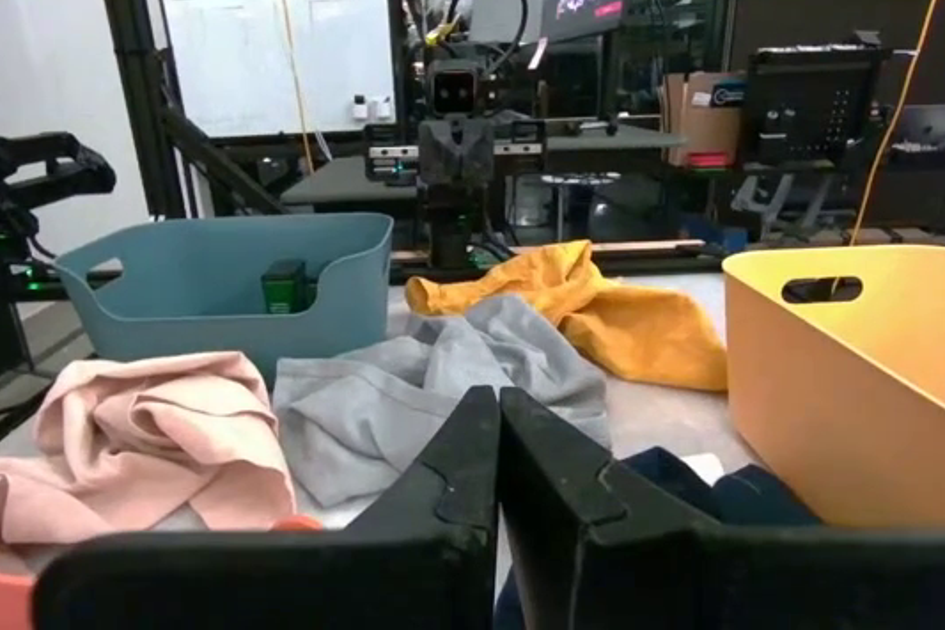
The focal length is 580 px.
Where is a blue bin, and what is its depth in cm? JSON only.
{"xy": [181, 304], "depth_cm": 61.2}
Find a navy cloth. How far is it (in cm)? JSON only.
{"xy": [749, 499], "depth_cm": 32.4}
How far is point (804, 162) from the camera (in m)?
2.364
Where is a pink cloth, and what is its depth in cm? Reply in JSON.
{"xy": [155, 426], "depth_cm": 35.1}
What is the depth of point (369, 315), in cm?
48.2
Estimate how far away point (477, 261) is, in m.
0.776
